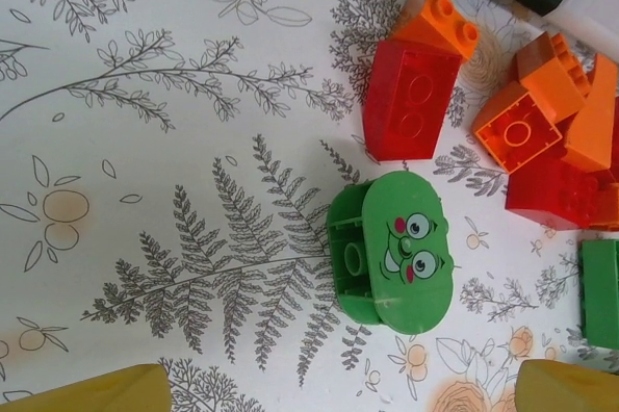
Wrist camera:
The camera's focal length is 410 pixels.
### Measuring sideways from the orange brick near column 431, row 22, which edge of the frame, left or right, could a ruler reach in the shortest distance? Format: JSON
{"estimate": "right"}

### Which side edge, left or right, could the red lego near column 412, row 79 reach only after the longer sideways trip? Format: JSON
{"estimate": "left"}

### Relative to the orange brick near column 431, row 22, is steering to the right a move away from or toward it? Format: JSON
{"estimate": "toward"}

